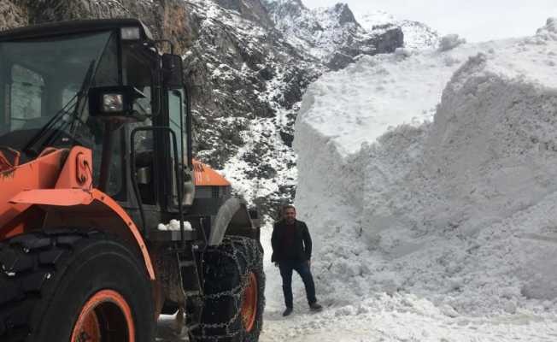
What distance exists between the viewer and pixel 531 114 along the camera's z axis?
632 centimetres

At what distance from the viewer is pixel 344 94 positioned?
1100 cm

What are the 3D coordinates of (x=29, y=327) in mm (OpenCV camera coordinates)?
(-926, 583, 1877)

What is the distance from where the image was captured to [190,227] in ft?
11.7

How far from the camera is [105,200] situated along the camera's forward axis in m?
2.58

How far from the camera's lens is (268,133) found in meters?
37.8

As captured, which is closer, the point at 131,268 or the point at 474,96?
the point at 131,268

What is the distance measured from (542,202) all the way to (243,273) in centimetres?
373

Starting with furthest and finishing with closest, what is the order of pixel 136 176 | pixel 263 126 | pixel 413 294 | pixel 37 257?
pixel 263 126
pixel 413 294
pixel 136 176
pixel 37 257

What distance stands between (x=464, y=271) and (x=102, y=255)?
4590 mm

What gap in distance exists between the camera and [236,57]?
145 feet

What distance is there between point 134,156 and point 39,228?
89cm

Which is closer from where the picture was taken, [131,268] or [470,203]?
[131,268]

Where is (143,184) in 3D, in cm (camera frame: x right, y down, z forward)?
(-92, 9, 346)

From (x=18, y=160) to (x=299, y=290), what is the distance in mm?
5372

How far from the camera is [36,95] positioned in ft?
9.97

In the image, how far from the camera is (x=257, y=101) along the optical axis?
134 ft

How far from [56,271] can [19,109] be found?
145 cm

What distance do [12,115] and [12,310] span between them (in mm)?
1580

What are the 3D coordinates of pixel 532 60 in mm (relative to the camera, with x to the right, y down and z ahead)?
(3731, -1624, 7410)

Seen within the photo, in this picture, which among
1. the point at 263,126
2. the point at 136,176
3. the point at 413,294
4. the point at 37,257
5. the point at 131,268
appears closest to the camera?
the point at 37,257

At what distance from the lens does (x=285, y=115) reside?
41031mm

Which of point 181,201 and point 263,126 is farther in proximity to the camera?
point 263,126
